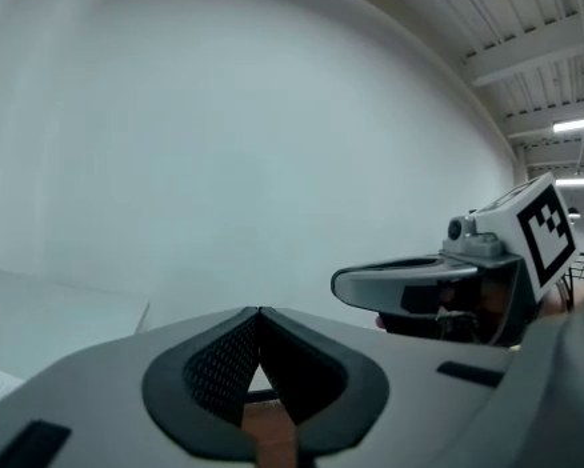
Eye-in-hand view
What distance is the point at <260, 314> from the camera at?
roughly 4.1 inches
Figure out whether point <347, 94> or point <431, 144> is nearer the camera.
point <347, 94>
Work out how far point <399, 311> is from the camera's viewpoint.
roughly 5.3 inches
